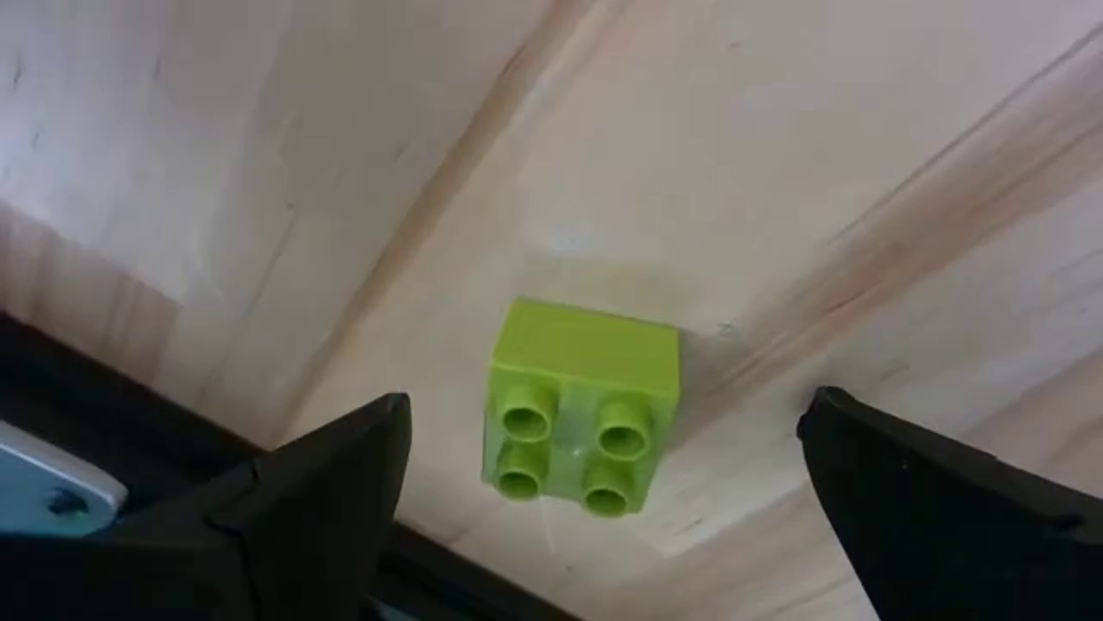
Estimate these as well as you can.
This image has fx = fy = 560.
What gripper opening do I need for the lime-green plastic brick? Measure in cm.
3.0 centimeters.
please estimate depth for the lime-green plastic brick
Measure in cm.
9.2 centimeters.
